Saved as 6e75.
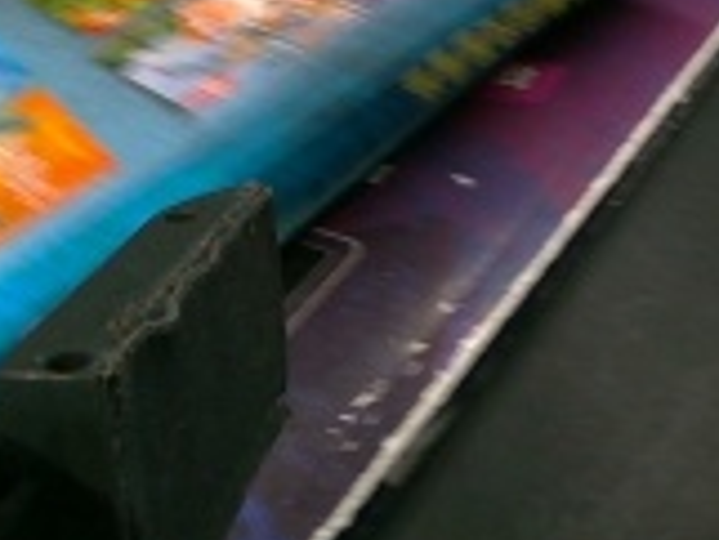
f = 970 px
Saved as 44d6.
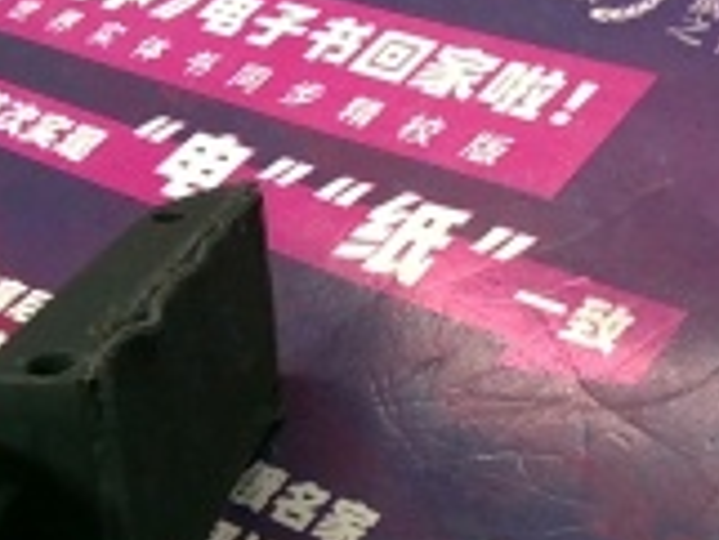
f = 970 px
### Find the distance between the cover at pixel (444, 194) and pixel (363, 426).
31 millimeters

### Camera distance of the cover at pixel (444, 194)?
112 millimeters

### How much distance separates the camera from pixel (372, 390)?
97 millimeters

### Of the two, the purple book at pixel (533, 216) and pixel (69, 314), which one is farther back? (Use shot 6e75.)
the purple book at pixel (533, 216)

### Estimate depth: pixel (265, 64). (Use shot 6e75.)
168 millimeters

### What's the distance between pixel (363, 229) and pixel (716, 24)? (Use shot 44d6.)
56 millimeters

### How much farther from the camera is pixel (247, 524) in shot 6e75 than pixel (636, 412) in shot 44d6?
39 millimeters

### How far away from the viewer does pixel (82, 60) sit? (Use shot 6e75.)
189 millimeters

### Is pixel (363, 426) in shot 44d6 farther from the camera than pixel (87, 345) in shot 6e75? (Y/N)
Y

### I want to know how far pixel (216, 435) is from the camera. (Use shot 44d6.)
84 millimeters

